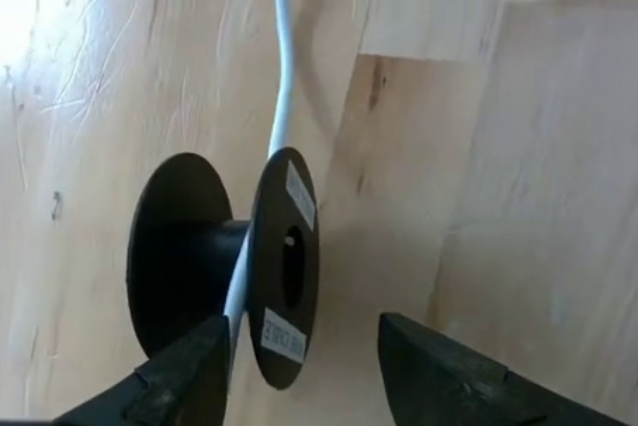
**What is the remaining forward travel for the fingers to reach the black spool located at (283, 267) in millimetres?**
17 mm

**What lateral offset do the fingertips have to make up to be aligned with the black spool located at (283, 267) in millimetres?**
Left by 3 mm

